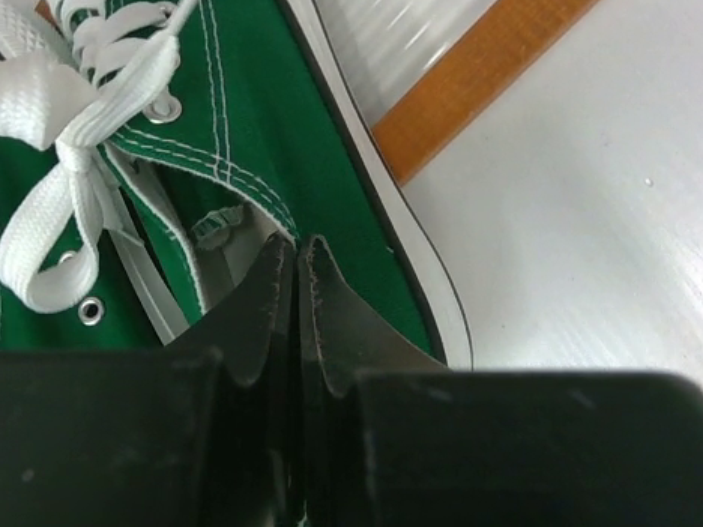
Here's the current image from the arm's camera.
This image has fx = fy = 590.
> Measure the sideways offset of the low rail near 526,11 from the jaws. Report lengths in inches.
2.7 inches right
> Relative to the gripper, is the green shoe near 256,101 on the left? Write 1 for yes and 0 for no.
1
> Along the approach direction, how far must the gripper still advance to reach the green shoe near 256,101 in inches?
1.5 inches
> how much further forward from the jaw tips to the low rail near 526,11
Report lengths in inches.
2.7 inches
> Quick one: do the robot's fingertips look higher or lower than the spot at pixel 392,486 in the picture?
higher
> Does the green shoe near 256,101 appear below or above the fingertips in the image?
above
